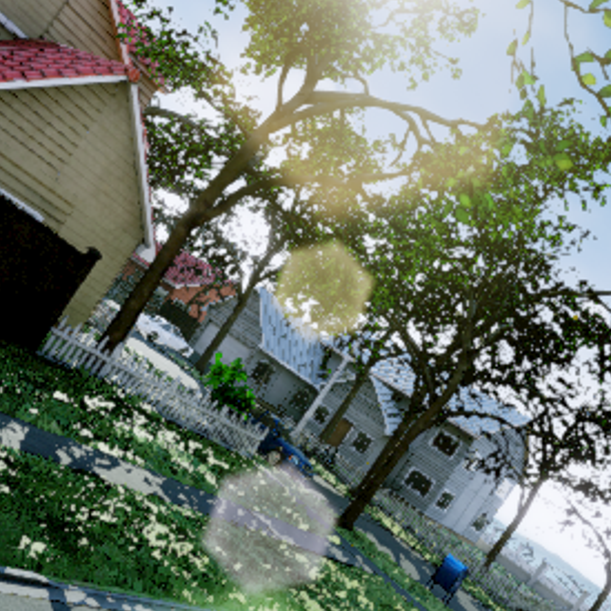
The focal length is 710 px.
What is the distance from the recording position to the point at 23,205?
17475 mm

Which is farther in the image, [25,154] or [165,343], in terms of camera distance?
[165,343]

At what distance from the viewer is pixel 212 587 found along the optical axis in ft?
28.8

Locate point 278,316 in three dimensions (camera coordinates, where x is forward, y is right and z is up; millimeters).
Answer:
(48661, -1850, -1052)

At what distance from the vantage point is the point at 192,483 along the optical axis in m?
13.2

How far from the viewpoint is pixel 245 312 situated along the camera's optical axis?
1886 inches

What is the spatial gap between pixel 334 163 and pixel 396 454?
855 centimetres

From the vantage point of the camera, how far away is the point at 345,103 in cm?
1809

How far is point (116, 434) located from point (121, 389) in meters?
3.41

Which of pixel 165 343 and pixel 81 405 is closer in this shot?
pixel 81 405

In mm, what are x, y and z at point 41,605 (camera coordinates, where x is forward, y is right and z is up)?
(5946, -2330, -2656)

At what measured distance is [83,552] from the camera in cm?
744

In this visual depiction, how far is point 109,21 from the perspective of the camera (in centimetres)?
2252

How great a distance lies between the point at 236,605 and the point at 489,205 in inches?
259

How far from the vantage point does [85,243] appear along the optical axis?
1890cm

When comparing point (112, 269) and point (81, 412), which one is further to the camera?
point (112, 269)

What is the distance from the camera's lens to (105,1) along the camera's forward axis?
22.2 metres

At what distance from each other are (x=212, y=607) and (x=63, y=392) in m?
6.12

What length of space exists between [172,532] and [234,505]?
13.9ft

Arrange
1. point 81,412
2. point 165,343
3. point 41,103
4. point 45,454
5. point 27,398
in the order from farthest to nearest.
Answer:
point 165,343, point 41,103, point 81,412, point 27,398, point 45,454

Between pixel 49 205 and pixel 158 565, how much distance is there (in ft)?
39.4

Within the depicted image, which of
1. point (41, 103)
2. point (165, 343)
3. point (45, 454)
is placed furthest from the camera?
point (165, 343)

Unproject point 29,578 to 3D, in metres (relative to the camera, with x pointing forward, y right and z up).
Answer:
(6.19, -2.51, -2.51)
